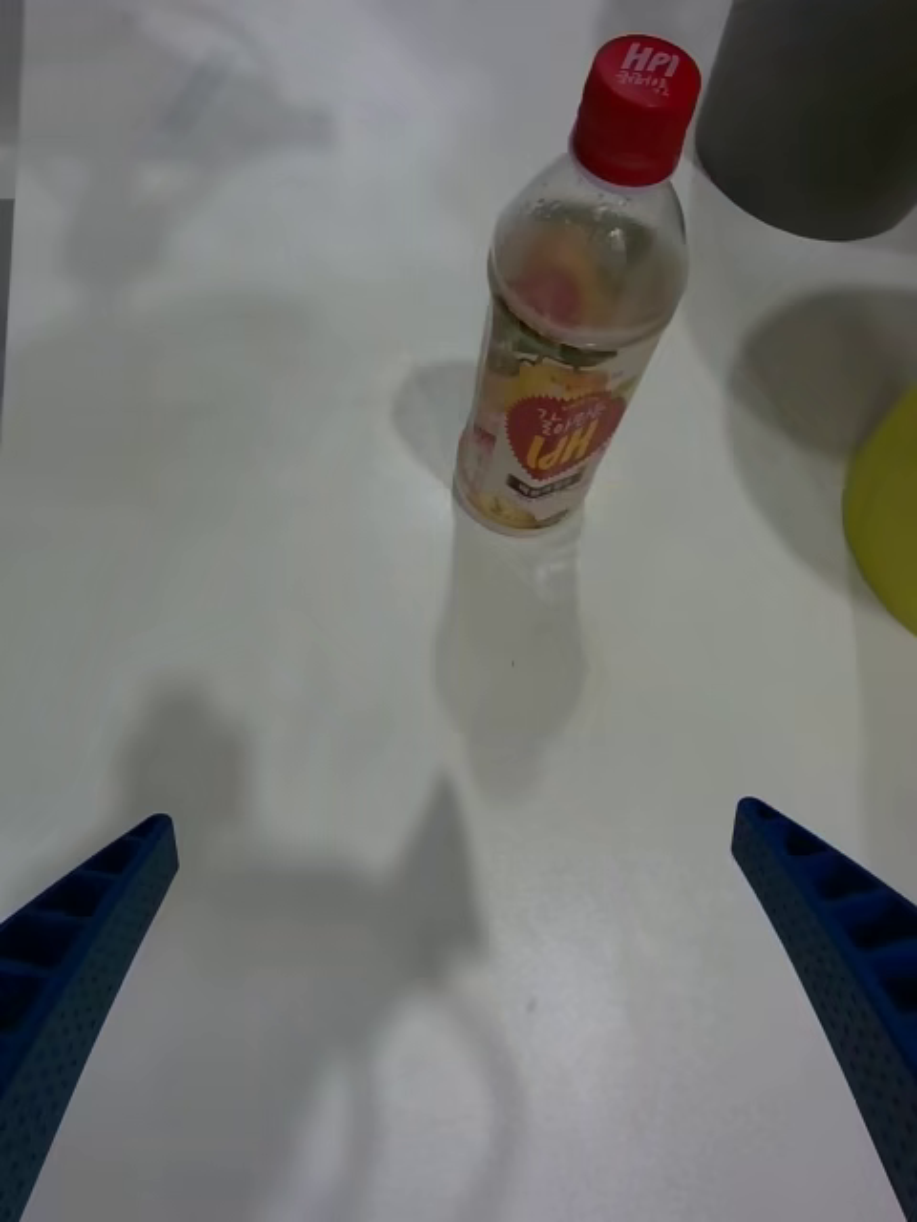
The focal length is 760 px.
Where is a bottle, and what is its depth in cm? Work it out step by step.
Position in the image: (581, 281)
Endpoints: (487, 270), (677, 300)
Size in pixels = √((677 − 487)² + (300 − 270)²) = 192 px
Physical size ≈ 6.4 cm
Distance from the camera = focal length × physical size ÷ size in pixels = 760 × 6.4 ÷ 192 = 25.3 cm
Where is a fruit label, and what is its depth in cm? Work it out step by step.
Position in the image: (535, 430)
Endpoints: (474, 407), (610, 437)
Size in pixels = √((610 − 474)² + (437 − 407)²) = 139 px
Physical size ≈ 5.8 cm
Distance from the camera = focal length × physical size ÷ size in pixels = 760 × 5.8 ÷ 139 = 31.7 cm
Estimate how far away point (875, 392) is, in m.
0.43
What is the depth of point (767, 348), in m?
0.44
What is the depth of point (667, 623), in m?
0.37
